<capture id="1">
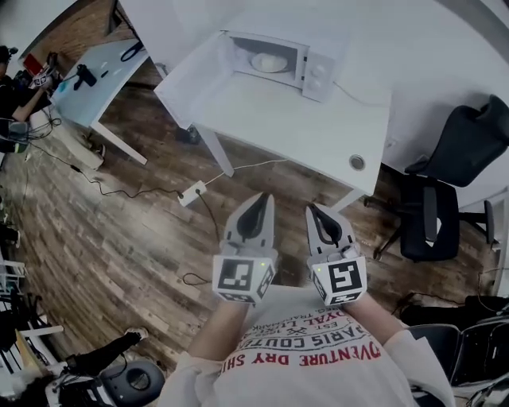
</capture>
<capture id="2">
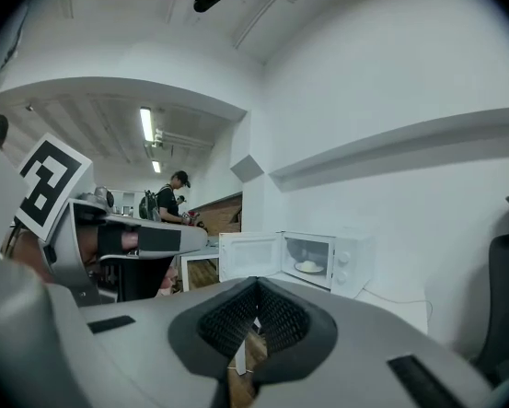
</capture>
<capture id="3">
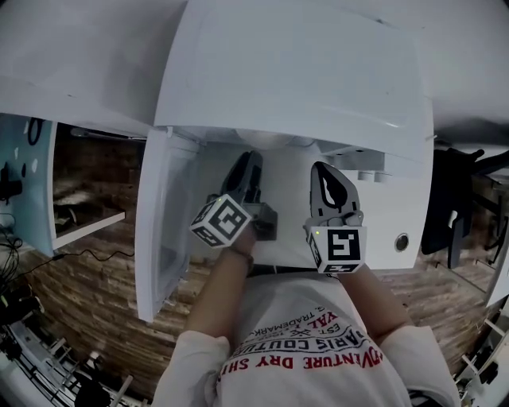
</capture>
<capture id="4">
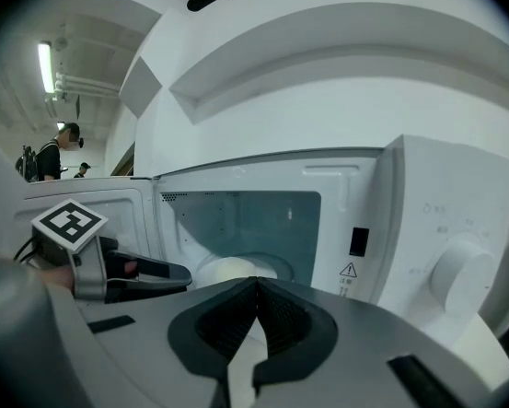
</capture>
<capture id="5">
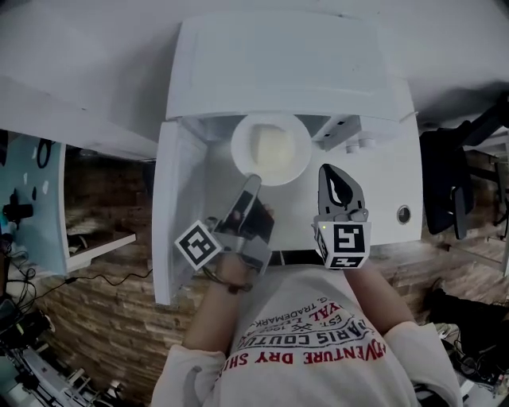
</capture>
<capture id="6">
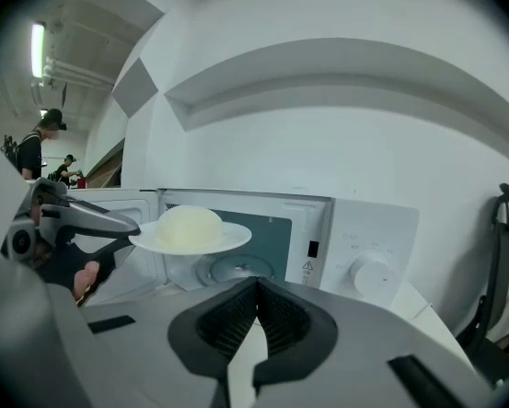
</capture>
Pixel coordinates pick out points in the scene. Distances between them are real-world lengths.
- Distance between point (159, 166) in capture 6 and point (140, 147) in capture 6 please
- That's roughly 146 mm.
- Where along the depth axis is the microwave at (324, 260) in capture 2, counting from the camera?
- I'd estimate 756 mm.
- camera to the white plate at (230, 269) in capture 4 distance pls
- Around 230 mm.
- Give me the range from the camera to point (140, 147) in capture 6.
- Around 534 mm.
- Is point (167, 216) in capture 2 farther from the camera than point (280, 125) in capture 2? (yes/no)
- Yes
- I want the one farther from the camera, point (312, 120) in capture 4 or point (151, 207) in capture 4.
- My answer is point (312, 120) in capture 4.
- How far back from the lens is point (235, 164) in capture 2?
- Somewhere near 1350 mm.
